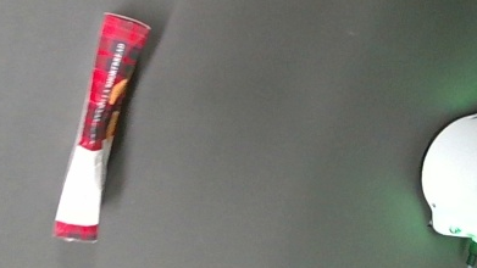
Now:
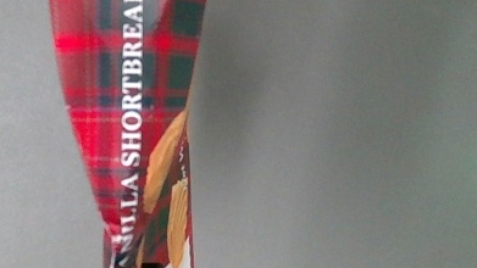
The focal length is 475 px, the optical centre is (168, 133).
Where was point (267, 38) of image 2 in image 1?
[184, 27]
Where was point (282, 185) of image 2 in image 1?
[177, 175]
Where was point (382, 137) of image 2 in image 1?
[282, 144]
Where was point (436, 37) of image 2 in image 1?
[348, 57]
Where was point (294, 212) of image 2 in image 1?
[185, 203]
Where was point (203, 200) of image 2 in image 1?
hidden
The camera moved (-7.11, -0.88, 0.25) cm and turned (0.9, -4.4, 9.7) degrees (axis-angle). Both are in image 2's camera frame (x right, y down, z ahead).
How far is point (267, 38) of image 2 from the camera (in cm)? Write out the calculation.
Same point in image 1: (184, 27)
Lens distortion: small
Without the rotation = (184, 27) rotated by (-0.9, 4.4, -9.7) degrees = (203, 30)
Shift in x = 203 - 267 = -64 px
Pixels from centre = 203 - 168 = 35 px
Depth = (focal length * move right - pixels from centre * move ahead) / shift = (475 * (-7.11) - 35 * 0.25) / (-64) = (-3377.25 - 8.75) / (-64) = -3386 / (-64) = 52.9 cm
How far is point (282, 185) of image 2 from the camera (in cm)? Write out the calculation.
Same point in image 1: (177, 175)
Lens distortion: small
Without the rotation = (177, 175) rotated by (-0.9, 4.4, -9.7) degrees = (221, 178)
Shift in x = 221 - 282 = -61 px
Pixels from centre = 221 - 168 = 53 px
Depth = (focal length * move right - pixels from centre * move ahead) / shift = (475 * (-7.11) - 53 * 0.25) / (-61) = (-3377.25 - 13.25) / (-61) = -3390.5 / (-61) = 55.6 cm
